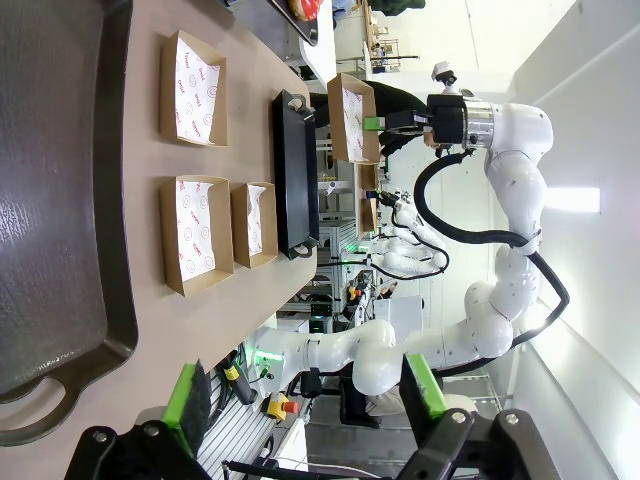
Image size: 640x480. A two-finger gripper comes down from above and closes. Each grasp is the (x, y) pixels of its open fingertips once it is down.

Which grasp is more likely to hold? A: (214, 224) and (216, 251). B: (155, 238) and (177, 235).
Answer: B

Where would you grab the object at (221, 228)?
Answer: [[201, 193], [204, 167]]

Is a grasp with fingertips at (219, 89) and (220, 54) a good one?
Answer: No

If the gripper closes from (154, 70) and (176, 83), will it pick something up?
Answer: Yes

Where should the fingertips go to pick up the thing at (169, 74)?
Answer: [[193, 72], [194, 33]]

